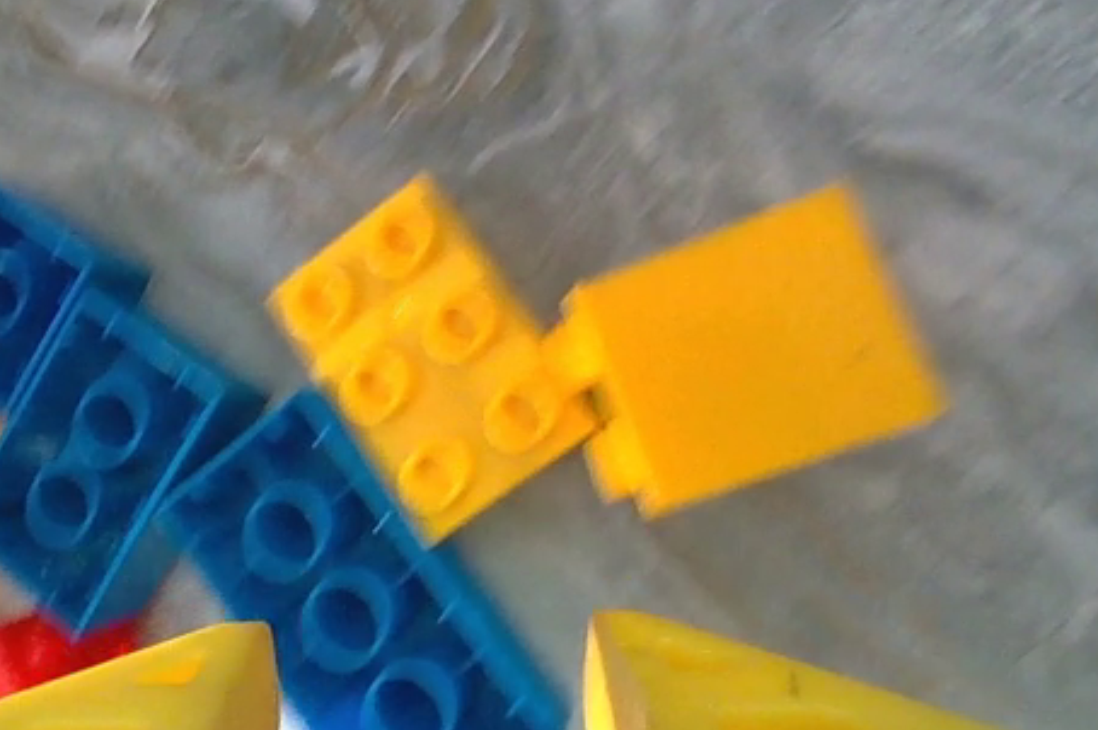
Taking its longest dimension, the yellow lego seen at (400, 315) measures about 5 cm.
Straight-line distance, the blue brick seen at (426, 704) to the yellow lego seen at (400, 315): 6 cm.
A gripper closing on the yellow lego seen at (400, 315) needs an opening of about 3 cm.
